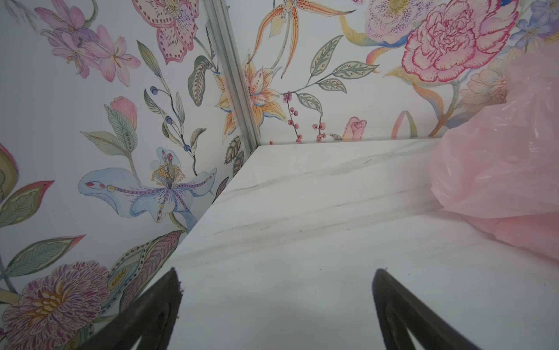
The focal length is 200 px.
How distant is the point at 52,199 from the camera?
21.7 centimetres

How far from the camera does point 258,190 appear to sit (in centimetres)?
36.5

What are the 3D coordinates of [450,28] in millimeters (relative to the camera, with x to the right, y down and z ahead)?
(307, -235, 344)

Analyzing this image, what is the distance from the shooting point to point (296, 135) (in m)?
0.532

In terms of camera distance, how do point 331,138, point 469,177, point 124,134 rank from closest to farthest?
point 469,177 → point 124,134 → point 331,138

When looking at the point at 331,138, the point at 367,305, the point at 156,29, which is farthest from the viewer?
the point at 331,138

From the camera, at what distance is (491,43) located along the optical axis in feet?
1.107

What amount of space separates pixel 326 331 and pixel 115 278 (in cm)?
28.4

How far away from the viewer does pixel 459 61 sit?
0.360 m

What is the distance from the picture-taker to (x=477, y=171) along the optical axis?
210 mm

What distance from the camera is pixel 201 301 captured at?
0.217 m

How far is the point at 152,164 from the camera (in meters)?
0.324

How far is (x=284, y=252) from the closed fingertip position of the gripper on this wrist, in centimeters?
15.8

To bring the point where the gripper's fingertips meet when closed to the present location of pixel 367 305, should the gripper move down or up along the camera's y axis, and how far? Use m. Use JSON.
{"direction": "down", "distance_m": 0.067}

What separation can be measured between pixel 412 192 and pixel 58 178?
451 mm

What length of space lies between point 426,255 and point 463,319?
0.183 ft

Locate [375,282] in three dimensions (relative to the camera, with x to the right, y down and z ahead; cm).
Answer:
(4.4, 4.6, 8.7)

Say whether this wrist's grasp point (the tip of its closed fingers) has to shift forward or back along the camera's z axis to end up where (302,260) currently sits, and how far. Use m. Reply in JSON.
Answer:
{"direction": "forward", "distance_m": 0.138}

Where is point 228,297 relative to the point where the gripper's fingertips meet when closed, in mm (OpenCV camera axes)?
(-54, 79, 119)

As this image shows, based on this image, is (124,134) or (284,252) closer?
(284,252)

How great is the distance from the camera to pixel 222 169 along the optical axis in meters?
0.476

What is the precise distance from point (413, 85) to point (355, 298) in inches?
15.86

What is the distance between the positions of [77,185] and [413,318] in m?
0.336

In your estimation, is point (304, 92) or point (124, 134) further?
point (304, 92)

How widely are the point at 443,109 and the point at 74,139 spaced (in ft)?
2.015

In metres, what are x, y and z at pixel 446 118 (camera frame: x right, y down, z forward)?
(0.352, -0.102, 0.406)

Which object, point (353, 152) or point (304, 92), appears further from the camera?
point (304, 92)
